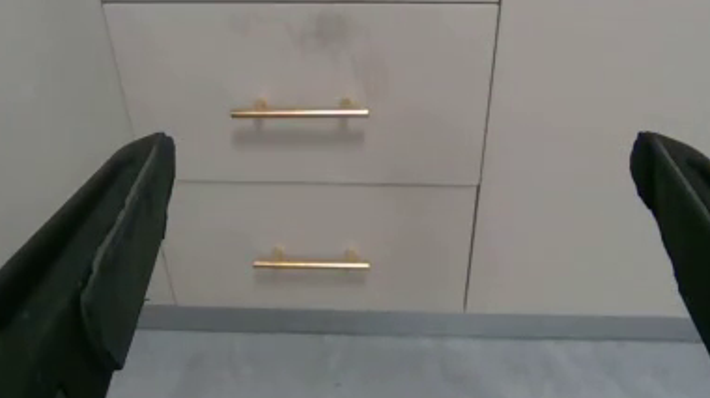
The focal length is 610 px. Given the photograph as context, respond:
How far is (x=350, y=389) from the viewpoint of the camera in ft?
2.749

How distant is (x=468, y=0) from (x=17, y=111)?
497mm

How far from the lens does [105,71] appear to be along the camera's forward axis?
632 millimetres

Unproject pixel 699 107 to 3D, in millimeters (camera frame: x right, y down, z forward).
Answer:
(380, -101, 662)

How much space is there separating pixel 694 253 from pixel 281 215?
0.685 m

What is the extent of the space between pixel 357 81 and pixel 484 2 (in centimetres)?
15.1

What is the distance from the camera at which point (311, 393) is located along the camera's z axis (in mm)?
835

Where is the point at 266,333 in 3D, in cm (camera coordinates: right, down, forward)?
(-12.9, 19.4, 90.2)

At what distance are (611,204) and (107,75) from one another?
604 mm

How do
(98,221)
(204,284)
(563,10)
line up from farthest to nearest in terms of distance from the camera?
(204,284), (563,10), (98,221)

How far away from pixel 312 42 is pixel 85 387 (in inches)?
21.68

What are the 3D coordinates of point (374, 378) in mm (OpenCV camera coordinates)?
(27, 243, 847)

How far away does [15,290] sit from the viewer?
0.276ft

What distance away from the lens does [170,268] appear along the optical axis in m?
0.837

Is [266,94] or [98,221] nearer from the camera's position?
[98,221]

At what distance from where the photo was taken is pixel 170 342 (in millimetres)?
890

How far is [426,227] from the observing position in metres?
0.777

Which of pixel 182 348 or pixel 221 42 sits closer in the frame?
pixel 221 42

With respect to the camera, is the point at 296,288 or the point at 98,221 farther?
the point at 296,288

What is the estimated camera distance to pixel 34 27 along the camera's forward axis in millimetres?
601

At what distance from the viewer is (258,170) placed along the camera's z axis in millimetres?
721

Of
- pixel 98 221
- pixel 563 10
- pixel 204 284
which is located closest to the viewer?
pixel 98 221

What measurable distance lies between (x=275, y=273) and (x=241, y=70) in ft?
1.049
